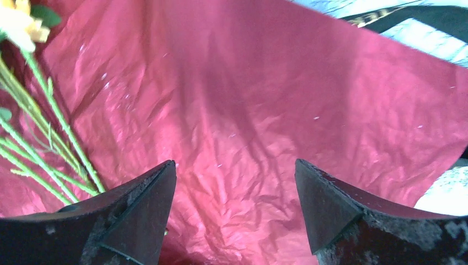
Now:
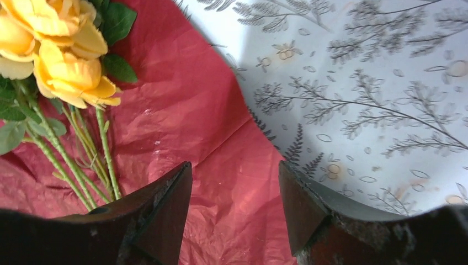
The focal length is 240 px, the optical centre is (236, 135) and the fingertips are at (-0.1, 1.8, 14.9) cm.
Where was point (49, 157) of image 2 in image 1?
[4, 152]
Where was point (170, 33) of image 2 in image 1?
out of view
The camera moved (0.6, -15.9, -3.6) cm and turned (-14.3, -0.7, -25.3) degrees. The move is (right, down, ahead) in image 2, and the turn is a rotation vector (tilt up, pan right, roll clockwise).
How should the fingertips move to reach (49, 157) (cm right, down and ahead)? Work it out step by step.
In image 1: (4, 152)
Lens distortion: small
Without the rotation = (4, 152) rotated by (14.3, 0.7, 25.3) degrees = (23, -13)
Disparity in y = -13 - 157 = -170 px
Pixels from centre = -13 - 135 = -148 px
Depth = (focal length × move down - pixels from centre × move ahead) / disparity = (240 × (-15.9) - (-148) × (-3.6)) / (-170) = (-3816 - 532.8) / (-170) = -4348.8 / (-170) = 25.6 cm
Right of the camera ≈ -20.2 cm
Down from the camera ≈ 2.4 cm
Offset = (right, down, depth) - fingertips = (-20.2, 2.4, 25.6) - (-0.1, 1.8, 14.9) = (-20.1, 0.6, 10.7) cm
Is that point where the fingertips would close? no
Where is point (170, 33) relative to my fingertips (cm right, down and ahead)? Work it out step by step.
In image 1: out of view, so can't triangulate
Depth by eye ≈ 17.4 cm
Right of the camera = (x - centre x) × depth / focal length = (170 - 236) × 17.4 / 240 = -4.8 cm
Down from the camera = (y - centre y) × depth / focal length = (33 - 135) × 17.4 / 240 = -7.4 cm
Offset = (right, down, depth) - fingertips = (-4.8, -7.4, 17.4) - (-0.1, 1.8, 14.9) = (-4.7, -9.2, 2.5) cm
Is that point where the fingertips would close? no
